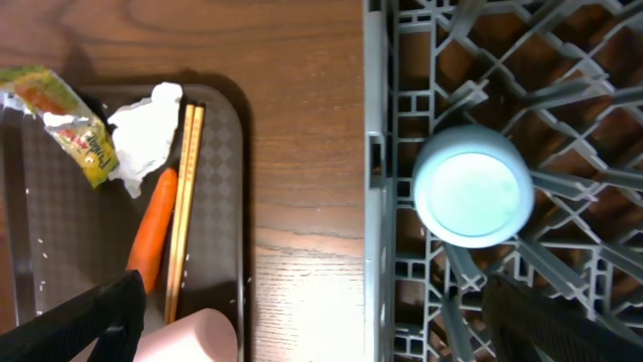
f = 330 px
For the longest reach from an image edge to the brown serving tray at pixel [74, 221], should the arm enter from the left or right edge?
right
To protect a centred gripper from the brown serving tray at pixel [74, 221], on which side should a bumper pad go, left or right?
left
